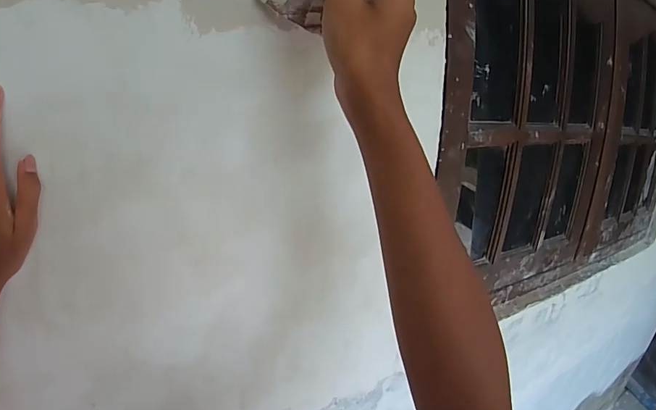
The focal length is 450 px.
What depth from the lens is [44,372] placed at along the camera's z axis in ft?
1.16

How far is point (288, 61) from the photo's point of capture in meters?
0.38

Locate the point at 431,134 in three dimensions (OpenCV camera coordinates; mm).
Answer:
(119, -80, 493)

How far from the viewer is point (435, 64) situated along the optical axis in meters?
0.46

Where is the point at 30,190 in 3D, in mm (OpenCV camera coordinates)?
(-225, -16, 287)

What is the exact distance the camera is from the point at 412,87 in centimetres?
46.1

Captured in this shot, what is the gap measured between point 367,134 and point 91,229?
237 millimetres

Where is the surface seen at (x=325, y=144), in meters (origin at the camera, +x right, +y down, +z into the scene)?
(-0.001, -0.057, 0.428)

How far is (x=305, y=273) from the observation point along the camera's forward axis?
0.47 m

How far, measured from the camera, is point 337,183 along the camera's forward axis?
1.482 ft

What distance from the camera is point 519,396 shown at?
998 millimetres

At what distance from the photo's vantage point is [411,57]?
0.45m

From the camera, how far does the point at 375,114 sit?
11.63 inches
